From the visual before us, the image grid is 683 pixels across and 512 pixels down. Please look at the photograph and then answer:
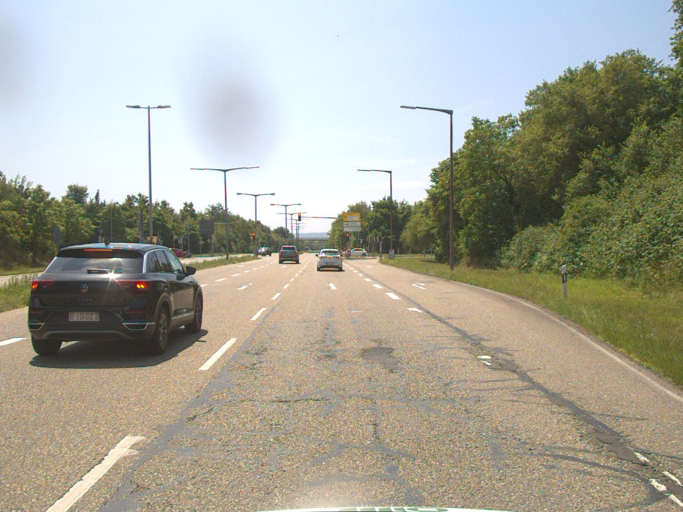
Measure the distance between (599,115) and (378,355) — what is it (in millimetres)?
32380

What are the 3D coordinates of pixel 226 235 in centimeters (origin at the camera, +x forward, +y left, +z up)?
(6890, 1147, 194)

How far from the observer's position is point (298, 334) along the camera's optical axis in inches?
478

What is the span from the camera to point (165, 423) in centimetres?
600

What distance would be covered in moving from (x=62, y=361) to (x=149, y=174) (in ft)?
98.2

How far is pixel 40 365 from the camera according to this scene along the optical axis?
29.1 ft

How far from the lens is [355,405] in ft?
22.1

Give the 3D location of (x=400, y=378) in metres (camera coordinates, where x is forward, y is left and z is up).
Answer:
(8.10, -0.69, -1.37)

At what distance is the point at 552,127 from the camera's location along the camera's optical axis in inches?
1633

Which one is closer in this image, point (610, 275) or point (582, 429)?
point (582, 429)

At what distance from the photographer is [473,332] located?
1230cm

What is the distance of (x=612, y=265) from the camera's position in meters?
26.1

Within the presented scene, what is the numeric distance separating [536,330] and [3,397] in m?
8.85

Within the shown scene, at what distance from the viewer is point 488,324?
13.4 metres

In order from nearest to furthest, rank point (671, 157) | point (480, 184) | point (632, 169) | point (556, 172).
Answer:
point (671, 157), point (632, 169), point (556, 172), point (480, 184)

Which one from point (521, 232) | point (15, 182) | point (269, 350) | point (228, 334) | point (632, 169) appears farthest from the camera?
point (15, 182)

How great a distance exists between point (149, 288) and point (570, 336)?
6.97 metres

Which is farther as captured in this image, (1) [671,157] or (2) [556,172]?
(2) [556,172]

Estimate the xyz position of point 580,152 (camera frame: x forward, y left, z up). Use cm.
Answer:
(3969, -1386, 571)

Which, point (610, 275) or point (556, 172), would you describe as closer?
point (610, 275)

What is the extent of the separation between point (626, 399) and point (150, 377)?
520cm

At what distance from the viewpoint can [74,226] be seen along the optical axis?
6845 centimetres

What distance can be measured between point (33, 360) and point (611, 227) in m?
25.2
